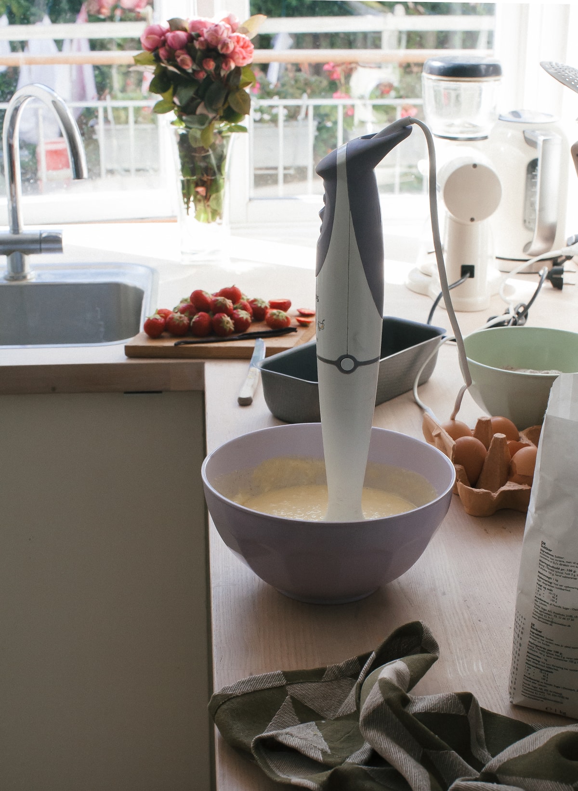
### Between the lavender mixing bowl located at <325, 542> and the gray loaf pan located at <392, 378>, which is at greater depth?
gray loaf pan

### What distance separates the immersion blender located at <351, 312> from the camera in feet? Leave out the unit.
3.4

### Give me the range from the camera to the pink rose bouquet located at <203, 97>. (Unit: feet) Leave out the unit.
6.9

